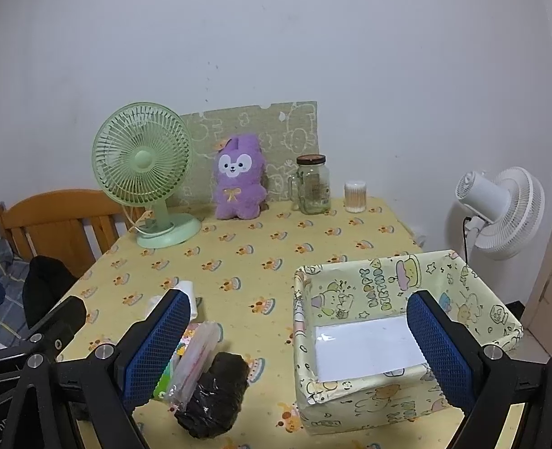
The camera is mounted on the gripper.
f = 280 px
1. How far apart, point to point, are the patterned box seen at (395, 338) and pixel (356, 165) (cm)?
The actual distance between the patterned box seen at (395, 338) and pixel (356, 165) is close to 56.6 centimeters.
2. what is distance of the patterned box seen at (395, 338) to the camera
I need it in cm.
The depth of the patterned box seen at (395, 338) is 29.1 centimeters.
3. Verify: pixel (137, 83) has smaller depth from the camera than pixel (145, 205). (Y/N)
N
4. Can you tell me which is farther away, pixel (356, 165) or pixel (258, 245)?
Comparing pixel (356, 165) with pixel (258, 245), the object at greater depth is pixel (356, 165).
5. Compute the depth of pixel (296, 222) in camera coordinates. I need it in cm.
The z-distance from the camera to pixel (296, 222) is 66.2 centimeters.
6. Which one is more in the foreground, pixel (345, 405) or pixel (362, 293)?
Of pixel (345, 405) and pixel (362, 293), the camera is closer to pixel (345, 405).
